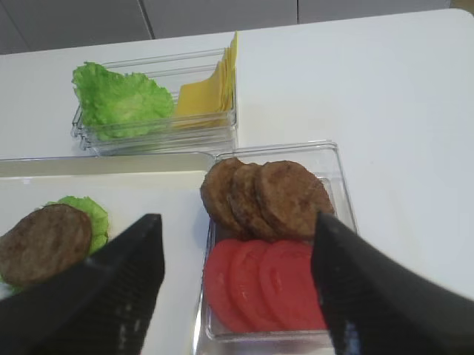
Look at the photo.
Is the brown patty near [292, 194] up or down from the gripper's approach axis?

Down.

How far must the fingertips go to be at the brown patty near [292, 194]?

Roughly 24.7 centimeters.

